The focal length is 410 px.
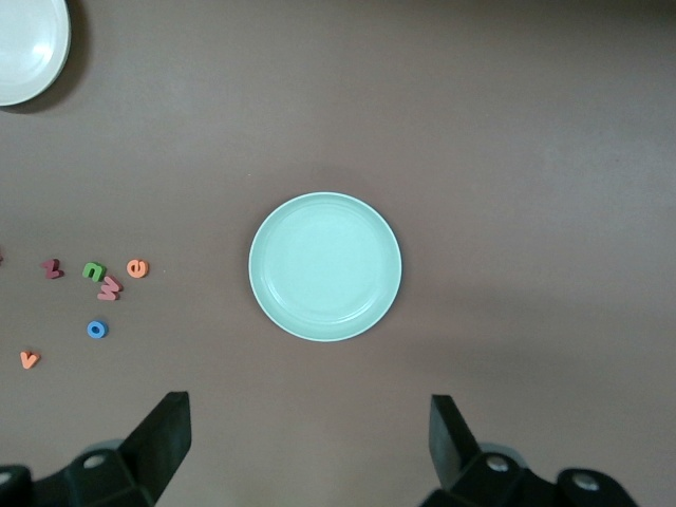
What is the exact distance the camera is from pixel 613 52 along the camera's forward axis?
50.4 centimetres

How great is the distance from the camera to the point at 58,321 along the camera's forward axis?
582mm

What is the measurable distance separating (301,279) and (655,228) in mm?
479

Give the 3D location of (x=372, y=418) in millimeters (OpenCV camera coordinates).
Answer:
(46, 240, 597)

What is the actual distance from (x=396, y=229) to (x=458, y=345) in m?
0.188

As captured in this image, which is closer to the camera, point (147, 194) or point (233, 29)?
point (233, 29)

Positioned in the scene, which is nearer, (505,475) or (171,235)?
(505,475)

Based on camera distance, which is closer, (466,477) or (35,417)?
(466,477)

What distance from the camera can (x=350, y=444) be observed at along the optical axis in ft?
1.986

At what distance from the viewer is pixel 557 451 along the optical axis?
599 mm

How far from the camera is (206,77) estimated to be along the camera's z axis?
0.519 meters

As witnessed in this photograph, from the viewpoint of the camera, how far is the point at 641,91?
51.1cm

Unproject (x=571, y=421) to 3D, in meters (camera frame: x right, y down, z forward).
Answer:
(0.337, 0.243, 0.590)

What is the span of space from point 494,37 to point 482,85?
5.8 cm

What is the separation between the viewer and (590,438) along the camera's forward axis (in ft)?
1.949

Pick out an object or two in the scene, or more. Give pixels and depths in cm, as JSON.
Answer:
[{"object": "green plate", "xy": [324, 266], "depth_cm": 55.2}]

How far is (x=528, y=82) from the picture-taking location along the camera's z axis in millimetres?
512

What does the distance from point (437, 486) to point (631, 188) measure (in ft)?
1.651
